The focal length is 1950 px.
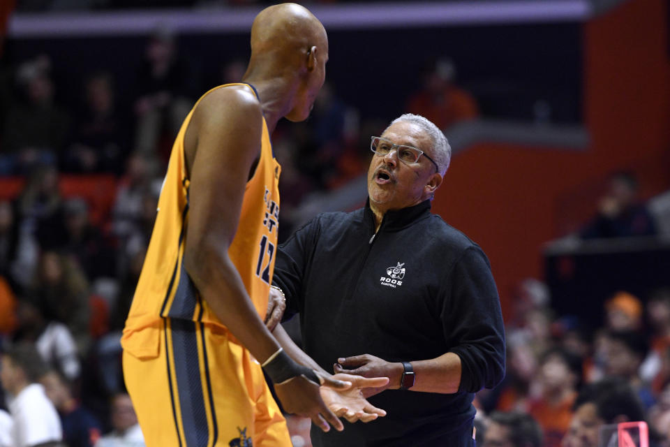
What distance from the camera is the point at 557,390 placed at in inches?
561

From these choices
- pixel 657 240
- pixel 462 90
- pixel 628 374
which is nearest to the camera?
pixel 628 374

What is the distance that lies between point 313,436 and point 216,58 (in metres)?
19.8

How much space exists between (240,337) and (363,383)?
99 cm

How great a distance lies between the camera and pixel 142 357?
5.76 metres

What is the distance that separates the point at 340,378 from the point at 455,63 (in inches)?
806

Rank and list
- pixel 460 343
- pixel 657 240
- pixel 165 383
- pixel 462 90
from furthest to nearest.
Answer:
pixel 462 90, pixel 657 240, pixel 460 343, pixel 165 383

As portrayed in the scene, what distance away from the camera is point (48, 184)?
71.3ft

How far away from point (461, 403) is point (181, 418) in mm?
1887

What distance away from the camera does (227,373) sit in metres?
5.68

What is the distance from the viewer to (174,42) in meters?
25.9

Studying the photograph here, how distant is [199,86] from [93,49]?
3090 millimetres

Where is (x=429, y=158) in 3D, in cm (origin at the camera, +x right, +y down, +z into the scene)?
(37, -25, 761)

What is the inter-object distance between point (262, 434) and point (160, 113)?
18.5 meters

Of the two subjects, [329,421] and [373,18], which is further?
[373,18]

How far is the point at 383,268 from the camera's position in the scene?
7406 millimetres

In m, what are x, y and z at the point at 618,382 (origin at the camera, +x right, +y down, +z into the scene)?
(1.66, 0.93, 11.39)

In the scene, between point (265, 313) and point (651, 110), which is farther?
point (651, 110)

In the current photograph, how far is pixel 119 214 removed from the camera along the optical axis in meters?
22.0

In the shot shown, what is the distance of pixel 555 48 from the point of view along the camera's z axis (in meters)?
26.0

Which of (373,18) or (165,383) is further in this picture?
(373,18)

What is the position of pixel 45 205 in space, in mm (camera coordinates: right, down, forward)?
(-3226, -198, 21672)

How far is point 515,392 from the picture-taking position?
15.8 meters
